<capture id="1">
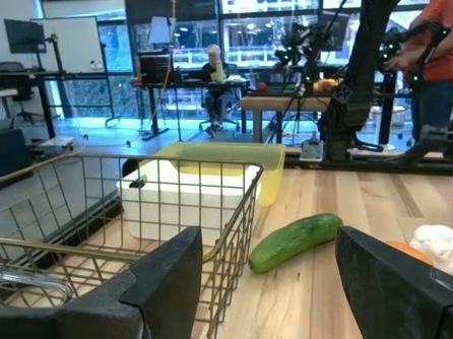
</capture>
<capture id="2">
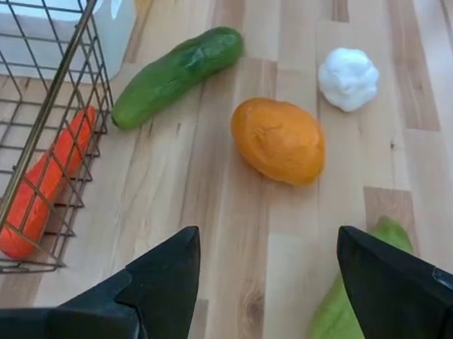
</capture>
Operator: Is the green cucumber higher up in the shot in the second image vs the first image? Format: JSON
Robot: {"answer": "yes"}
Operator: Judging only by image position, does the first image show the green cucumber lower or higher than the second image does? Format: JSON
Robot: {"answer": "lower"}
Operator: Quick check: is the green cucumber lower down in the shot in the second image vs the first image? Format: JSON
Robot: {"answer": "no"}
